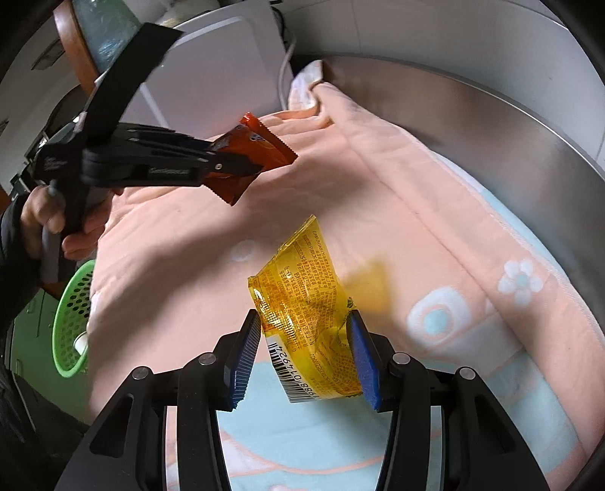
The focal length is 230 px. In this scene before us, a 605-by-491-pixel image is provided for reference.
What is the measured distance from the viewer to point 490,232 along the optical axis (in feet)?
0.49

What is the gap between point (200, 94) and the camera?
0.877 ft

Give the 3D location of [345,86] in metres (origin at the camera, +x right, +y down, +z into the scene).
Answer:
(0.066, -0.260, 0.282)

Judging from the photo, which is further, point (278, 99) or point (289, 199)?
point (278, 99)

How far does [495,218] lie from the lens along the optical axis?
0.15 metres

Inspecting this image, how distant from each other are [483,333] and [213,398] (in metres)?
0.18

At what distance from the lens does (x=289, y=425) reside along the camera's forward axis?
0.411 feet

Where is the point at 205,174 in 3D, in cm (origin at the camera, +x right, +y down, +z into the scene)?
(-7.4, -6.2, 15.8)

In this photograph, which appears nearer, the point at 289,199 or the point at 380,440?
the point at 380,440

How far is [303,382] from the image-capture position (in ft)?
0.35

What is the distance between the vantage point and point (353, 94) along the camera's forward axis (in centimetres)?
28.0

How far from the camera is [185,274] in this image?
21.7cm

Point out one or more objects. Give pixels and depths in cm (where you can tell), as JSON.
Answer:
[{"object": "green basket", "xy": [72, 321]}, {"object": "peach towel", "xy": [182, 264], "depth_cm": 22.5}, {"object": "yellow wrapper", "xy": [303, 302], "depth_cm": 11.1}]

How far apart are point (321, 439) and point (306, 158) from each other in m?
0.29

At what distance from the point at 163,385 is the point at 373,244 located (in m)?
0.18

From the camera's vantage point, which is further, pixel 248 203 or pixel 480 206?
pixel 248 203

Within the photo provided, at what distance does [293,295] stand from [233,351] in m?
0.04

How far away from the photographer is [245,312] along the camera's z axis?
0.591 feet
